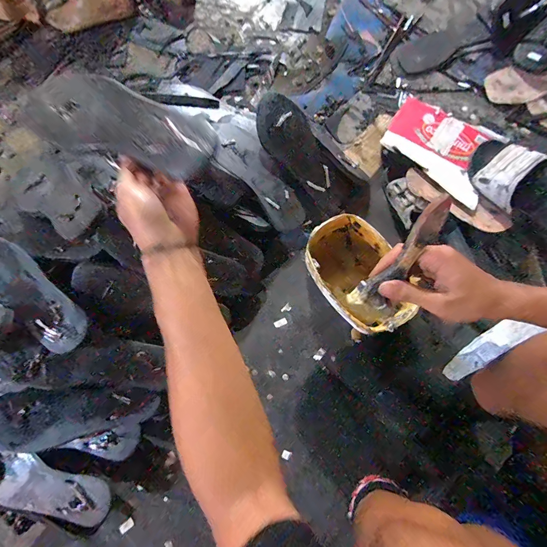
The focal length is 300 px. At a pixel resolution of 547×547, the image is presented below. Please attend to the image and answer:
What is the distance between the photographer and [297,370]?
1.795 ft

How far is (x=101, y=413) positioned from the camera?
46.5 centimetres

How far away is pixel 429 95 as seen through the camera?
26.23 inches

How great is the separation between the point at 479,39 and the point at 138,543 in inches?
47.49

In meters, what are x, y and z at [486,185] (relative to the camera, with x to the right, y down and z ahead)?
(0.406, -0.168, 0.577)

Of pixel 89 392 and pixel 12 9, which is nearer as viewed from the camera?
pixel 89 392

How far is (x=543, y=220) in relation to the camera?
0.556 metres

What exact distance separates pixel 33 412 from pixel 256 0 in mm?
980

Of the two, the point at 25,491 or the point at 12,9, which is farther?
the point at 12,9

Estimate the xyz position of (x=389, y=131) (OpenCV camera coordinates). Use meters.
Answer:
(0.249, -0.303, 0.649)

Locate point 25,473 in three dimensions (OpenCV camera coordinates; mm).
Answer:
(-364, 294, 446)

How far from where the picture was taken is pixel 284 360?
55.1 cm

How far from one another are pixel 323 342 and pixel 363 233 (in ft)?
0.682

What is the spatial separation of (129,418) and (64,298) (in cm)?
20.8

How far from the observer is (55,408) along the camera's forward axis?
45.5 centimetres

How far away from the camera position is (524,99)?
26.17 inches

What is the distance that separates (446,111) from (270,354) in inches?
25.03

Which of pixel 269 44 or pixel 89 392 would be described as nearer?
pixel 89 392

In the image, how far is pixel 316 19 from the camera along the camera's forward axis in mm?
722

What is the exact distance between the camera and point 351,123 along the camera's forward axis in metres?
0.664

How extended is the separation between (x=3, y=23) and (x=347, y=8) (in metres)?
0.845

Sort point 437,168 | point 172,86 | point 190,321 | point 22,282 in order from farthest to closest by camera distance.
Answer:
1. point 172,86
2. point 437,168
3. point 22,282
4. point 190,321

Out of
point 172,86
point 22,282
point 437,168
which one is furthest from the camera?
point 172,86
